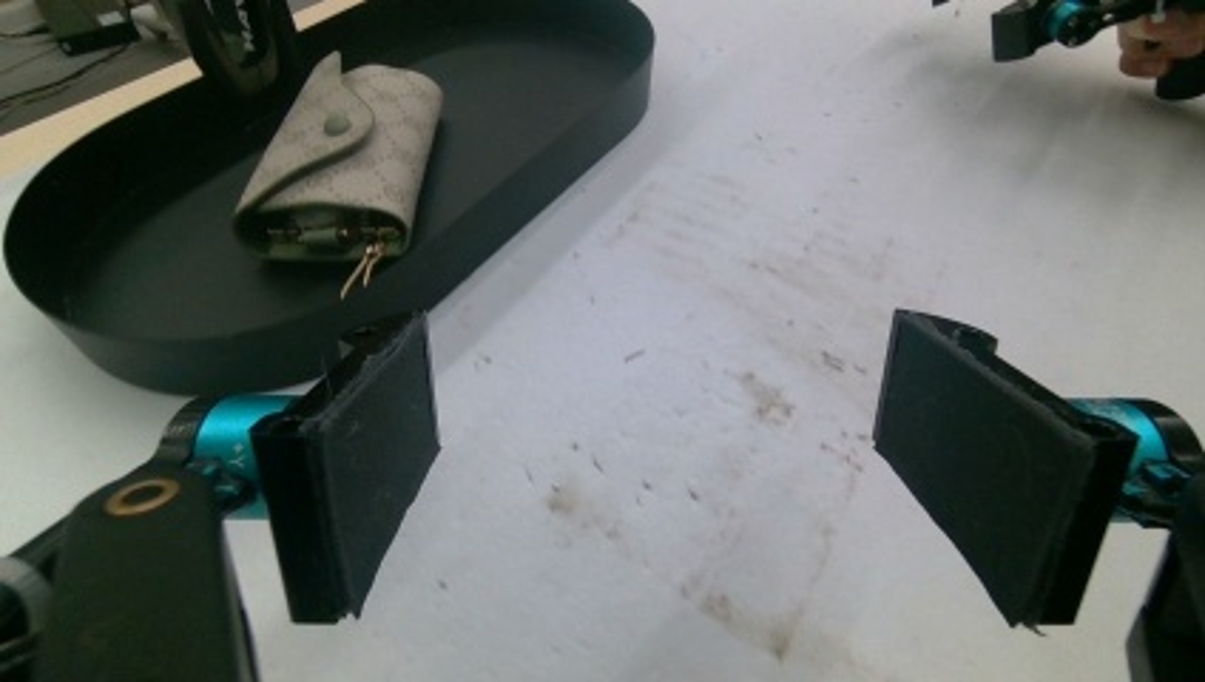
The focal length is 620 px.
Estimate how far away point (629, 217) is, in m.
0.263
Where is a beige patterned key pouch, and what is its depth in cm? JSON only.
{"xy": [328, 200], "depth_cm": 22.2}
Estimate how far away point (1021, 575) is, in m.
0.074
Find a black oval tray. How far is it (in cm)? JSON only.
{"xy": [203, 319], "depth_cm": 22.0}
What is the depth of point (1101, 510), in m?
0.068
